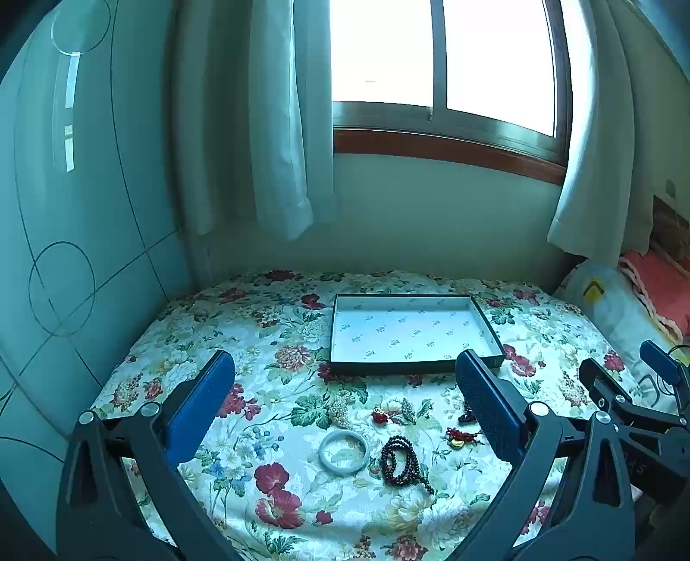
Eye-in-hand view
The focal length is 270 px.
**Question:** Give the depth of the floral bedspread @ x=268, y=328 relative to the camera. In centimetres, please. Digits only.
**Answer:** 54.8

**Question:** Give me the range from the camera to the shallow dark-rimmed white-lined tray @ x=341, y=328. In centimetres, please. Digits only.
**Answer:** 54.9

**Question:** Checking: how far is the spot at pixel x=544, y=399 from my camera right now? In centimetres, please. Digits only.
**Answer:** 34.6

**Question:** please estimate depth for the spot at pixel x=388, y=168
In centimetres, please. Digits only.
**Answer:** 70.4

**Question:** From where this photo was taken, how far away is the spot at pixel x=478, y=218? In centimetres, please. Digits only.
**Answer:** 75.0

